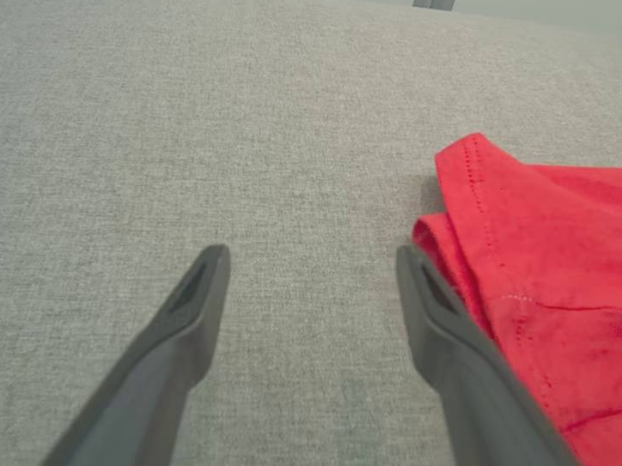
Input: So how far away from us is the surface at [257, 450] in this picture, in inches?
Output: 4.8 inches
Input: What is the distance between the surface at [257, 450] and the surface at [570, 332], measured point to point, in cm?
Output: 10.0 centimetres
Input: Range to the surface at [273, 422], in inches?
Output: 5.0 inches
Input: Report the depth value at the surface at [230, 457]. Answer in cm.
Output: 11.9 centimetres
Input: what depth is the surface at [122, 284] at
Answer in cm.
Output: 14.6 centimetres
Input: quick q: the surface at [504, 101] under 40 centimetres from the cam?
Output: yes
